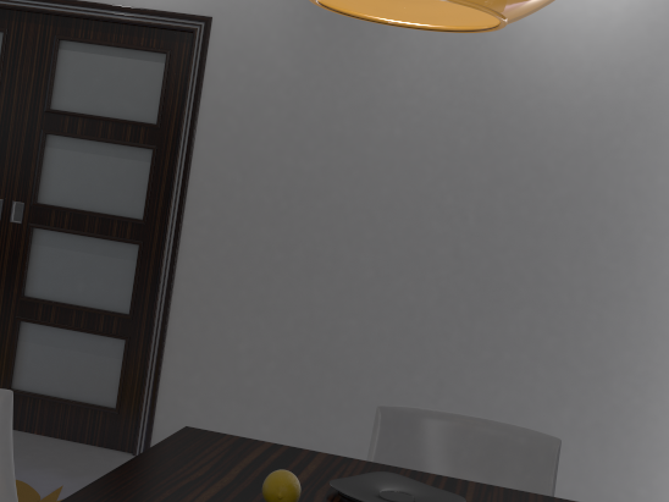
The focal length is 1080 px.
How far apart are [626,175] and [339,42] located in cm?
139

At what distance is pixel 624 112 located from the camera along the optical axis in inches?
182

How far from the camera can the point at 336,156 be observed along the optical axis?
15.9ft

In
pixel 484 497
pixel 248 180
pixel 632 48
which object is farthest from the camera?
pixel 248 180

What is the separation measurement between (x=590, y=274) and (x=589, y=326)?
0.74ft

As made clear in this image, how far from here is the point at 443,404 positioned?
4.81m

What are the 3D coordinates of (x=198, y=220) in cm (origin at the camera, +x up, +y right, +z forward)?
(14, -63, 499)

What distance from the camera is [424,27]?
39.6 inches

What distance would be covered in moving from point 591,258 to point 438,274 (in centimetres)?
66

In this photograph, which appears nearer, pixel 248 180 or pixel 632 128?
pixel 632 128

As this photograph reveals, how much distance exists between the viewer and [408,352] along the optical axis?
4.83m

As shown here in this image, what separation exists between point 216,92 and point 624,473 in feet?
8.11

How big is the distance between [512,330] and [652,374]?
2.03 feet

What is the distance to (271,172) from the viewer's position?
4.92m

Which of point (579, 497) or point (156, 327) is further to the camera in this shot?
point (156, 327)

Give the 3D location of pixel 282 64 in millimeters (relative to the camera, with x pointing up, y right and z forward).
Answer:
(848, -235, 4895)

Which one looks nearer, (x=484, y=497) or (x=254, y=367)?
(x=484, y=497)

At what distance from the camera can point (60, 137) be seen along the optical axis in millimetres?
5138

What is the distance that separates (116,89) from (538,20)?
1.97 metres

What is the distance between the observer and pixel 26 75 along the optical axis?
5.14 m

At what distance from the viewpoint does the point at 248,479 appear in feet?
6.96

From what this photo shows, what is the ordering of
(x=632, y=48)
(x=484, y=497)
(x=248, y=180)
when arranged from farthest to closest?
(x=248, y=180) > (x=632, y=48) > (x=484, y=497)

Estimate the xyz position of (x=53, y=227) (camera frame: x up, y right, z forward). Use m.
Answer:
(0.11, -1.33, 5.13)
